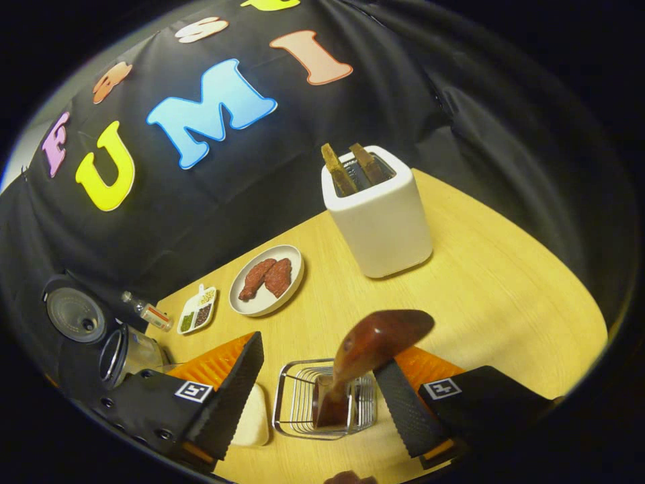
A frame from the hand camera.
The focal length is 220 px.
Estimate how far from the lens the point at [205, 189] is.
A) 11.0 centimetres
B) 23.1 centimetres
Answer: B
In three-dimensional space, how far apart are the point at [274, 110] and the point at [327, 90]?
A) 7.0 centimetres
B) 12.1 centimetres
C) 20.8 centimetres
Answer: A
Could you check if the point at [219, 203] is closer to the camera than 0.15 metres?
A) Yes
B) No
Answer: B
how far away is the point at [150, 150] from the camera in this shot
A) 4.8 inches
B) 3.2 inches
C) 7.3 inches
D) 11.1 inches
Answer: C
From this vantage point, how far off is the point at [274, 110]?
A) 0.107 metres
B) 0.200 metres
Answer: B
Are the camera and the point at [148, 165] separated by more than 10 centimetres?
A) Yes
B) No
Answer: A
